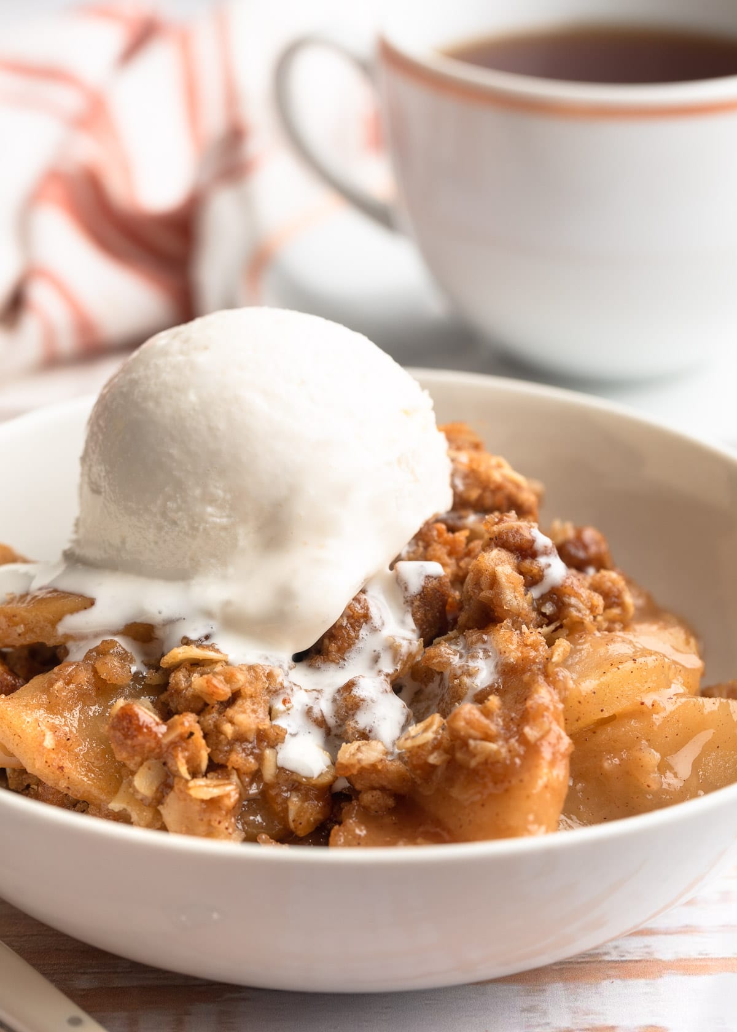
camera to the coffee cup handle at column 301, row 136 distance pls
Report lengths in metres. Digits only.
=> 0.436
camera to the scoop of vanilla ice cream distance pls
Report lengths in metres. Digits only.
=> 0.262
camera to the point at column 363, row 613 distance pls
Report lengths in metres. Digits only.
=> 0.261
